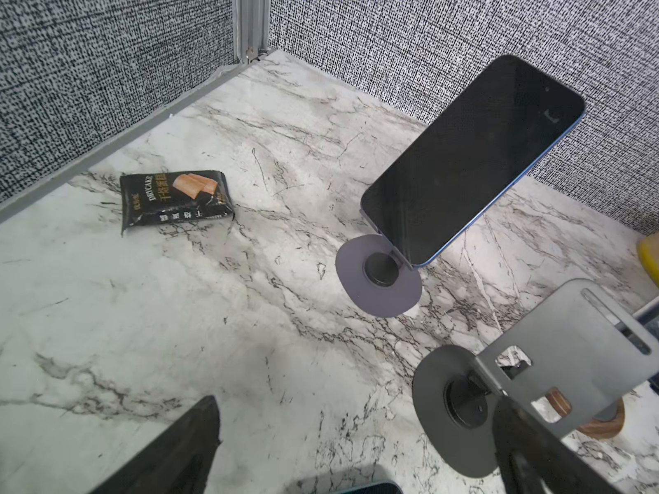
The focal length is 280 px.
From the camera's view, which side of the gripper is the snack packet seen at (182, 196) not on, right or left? Right.
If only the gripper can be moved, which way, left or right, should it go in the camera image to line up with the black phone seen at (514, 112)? Right.
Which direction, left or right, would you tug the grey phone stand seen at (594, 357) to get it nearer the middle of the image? Left.
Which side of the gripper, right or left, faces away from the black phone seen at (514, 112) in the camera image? Left.
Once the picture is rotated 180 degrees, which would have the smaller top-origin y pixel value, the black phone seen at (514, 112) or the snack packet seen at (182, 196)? The snack packet.
